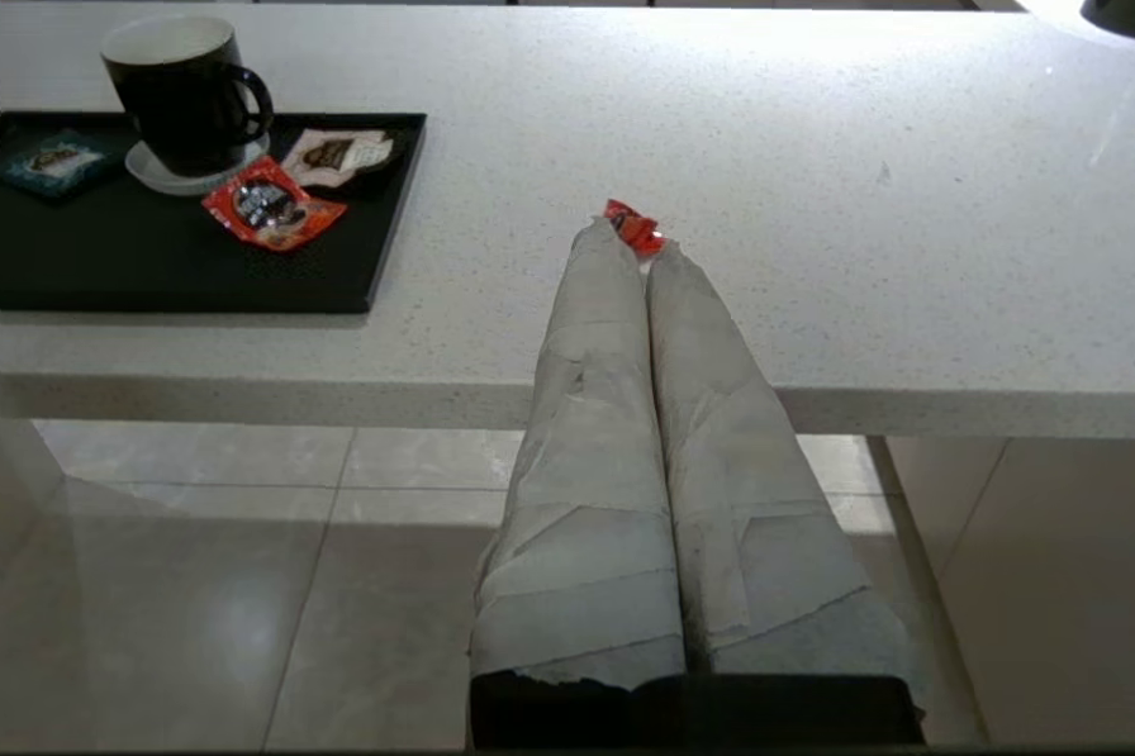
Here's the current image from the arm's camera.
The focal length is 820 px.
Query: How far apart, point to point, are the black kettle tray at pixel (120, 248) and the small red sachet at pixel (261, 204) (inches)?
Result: Roughly 3.8 in in a straight line.
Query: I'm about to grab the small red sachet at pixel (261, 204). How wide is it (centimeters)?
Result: About 7.2 cm across.
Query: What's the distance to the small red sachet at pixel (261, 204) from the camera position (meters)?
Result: Depth: 0.562 m.
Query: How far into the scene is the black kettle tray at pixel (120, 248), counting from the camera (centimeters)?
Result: 54.6 cm.
